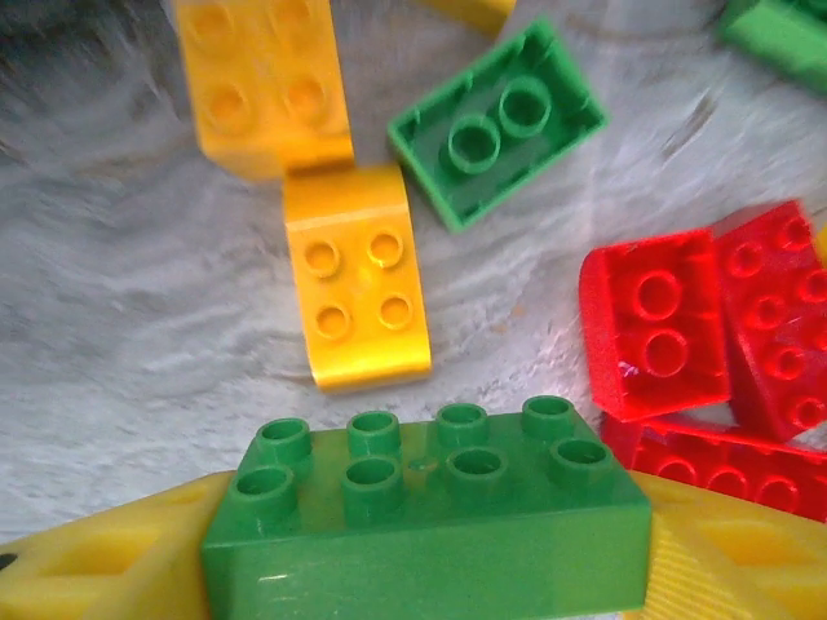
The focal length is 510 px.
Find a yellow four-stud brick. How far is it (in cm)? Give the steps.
Pixel: (355, 277)
Endpoints: (339, 169), (373, 382)
Apparent size = √((373 − 339)² + (382 − 169)²) = 216 px
Physical size ≈ 5.7 cm
Depth = focal length × physical size / apparent size = 510 × 5.7 / 216 = 13.5 cm
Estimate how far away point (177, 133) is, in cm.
14.1
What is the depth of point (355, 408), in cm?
15.2
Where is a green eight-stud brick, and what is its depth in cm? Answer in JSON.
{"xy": [427, 505], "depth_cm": 7.6}
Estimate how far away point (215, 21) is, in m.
0.103
